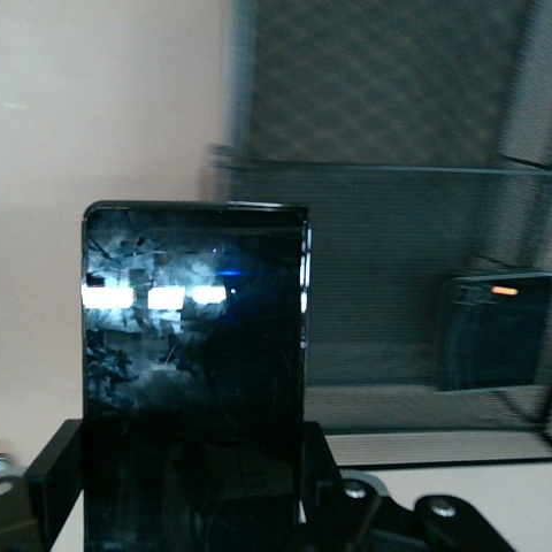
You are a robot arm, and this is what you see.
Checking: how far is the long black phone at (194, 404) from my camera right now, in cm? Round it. 15 cm.
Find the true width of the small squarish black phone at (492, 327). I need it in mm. 71 mm.
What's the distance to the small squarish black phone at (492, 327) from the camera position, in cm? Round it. 28 cm.
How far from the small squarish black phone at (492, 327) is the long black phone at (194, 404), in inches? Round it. 9 in.
